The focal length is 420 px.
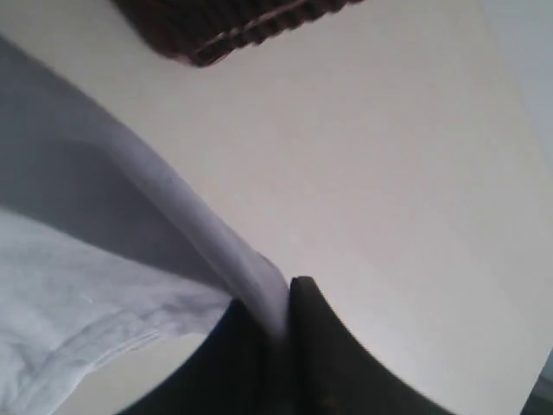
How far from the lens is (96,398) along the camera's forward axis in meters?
0.246

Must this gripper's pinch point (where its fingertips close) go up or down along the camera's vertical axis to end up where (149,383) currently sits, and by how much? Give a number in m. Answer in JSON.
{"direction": "down", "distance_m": 0.084}

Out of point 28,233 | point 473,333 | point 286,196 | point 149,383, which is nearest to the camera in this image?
point 28,233

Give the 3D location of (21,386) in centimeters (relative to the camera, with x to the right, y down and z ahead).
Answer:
(-12.9, 9.9, 21.8)

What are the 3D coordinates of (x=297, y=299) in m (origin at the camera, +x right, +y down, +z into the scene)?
(0.005, 0.026, 0.101)

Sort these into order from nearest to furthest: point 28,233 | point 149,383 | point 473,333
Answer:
point 28,233 → point 149,383 → point 473,333

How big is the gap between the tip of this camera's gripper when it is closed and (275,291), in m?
0.017

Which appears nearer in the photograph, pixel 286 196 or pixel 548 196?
pixel 286 196

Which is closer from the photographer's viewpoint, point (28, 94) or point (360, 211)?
point (28, 94)

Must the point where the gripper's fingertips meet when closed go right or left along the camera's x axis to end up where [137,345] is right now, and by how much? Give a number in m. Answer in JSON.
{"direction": "left", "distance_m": 0.081}

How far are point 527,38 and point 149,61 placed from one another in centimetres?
34.7

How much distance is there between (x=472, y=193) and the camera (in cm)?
44.7

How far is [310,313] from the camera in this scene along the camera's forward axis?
0.094 meters

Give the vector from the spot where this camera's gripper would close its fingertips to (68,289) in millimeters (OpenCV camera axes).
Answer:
(-109, 18, 103)

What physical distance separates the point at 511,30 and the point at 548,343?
414 millimetres

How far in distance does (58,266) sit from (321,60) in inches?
8.97

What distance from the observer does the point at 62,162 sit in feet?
0.725

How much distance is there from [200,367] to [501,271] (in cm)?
50.2

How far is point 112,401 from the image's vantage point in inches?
9.93

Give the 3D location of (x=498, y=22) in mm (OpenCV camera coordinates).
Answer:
(211, -158, 405)

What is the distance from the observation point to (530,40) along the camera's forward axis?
399mm

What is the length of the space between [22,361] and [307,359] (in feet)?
0.661

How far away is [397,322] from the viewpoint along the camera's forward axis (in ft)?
1.321

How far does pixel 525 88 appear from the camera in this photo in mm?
443

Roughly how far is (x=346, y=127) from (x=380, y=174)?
0.187 ft

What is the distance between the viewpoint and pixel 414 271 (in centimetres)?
40.9
